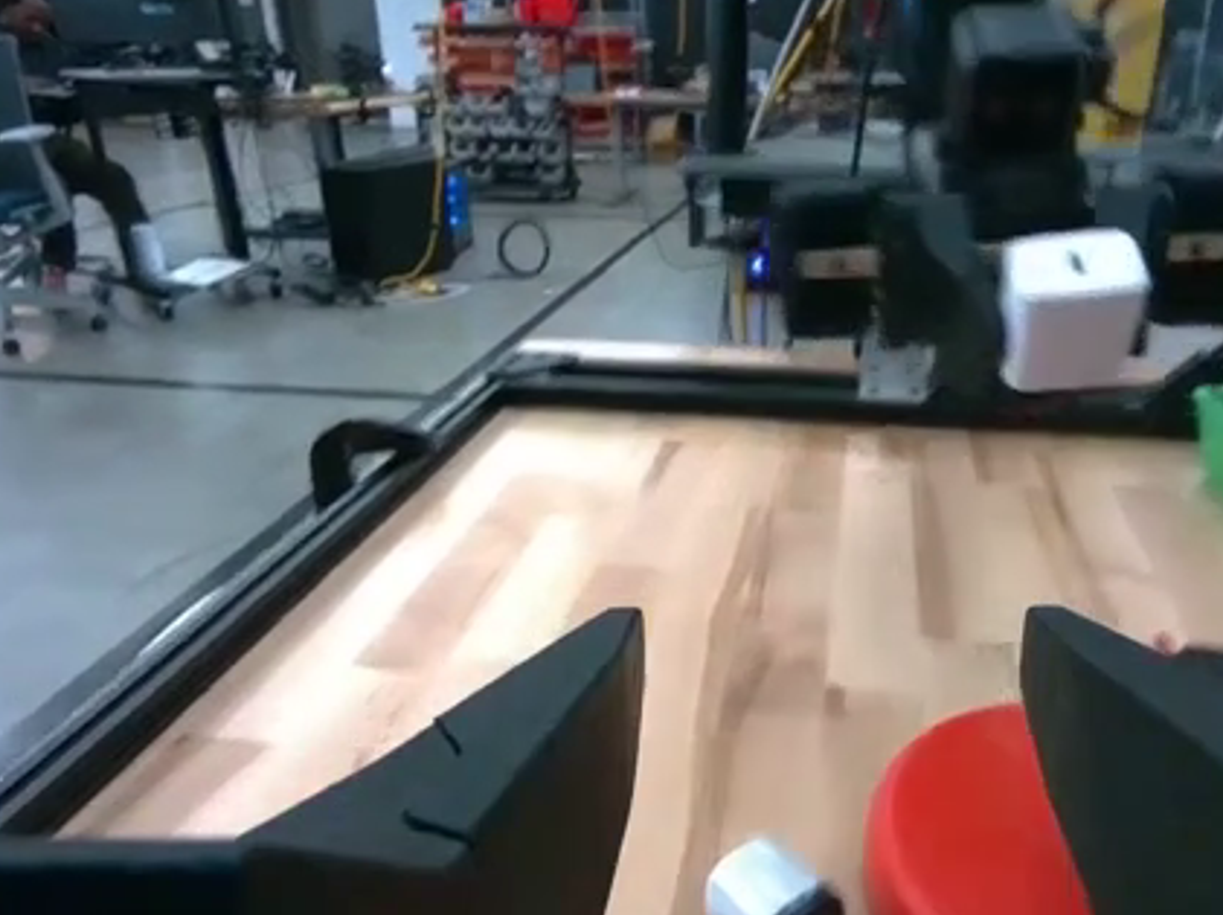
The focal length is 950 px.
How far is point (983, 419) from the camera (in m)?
0.70
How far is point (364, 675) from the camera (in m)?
0.42
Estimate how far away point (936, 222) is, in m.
0.34
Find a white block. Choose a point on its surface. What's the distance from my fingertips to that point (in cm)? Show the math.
Where the fingertips would meet: pixel (842, 641), depth ≈ 11.0 cm
White block: pixel (1073, 274), depth ≈ 28.5 cm
Ahead = object depth − fingertip depth = 28.5 − 11.0 = 17.5 cm
Right of the fingertips ≈ 8.6 cm
Down from the fingertips ≈ -8.0 cm
Total distance = √(ahead² + right² + down²) = √(17.5² + 8.6² + (-8.0)²) = 21.1 cm
